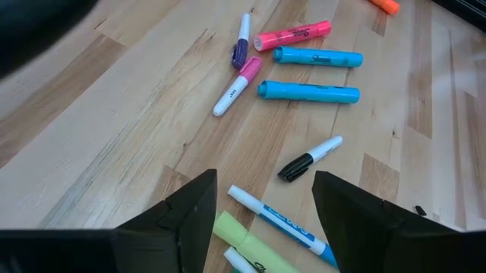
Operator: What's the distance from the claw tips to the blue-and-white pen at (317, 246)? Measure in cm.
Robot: 12.0 cm
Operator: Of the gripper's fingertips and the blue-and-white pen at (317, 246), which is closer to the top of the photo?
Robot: the gripper's fingertips
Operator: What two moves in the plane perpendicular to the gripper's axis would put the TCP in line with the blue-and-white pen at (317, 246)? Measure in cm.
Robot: right by 4.8 cm and down by 9.3 cm
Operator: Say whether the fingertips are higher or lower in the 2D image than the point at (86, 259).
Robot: higher
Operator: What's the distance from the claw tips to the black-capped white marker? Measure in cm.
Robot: 11.8 cm
